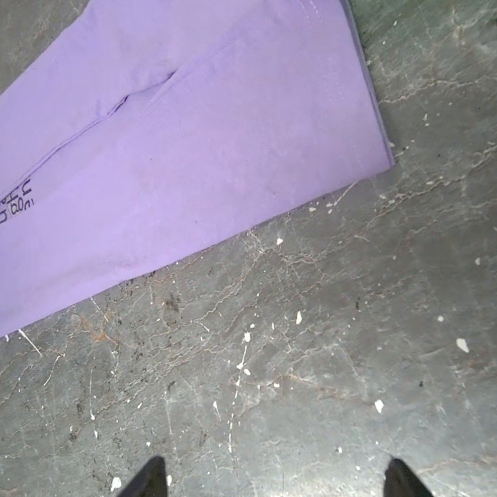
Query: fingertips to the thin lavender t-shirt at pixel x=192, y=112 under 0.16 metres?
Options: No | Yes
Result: No
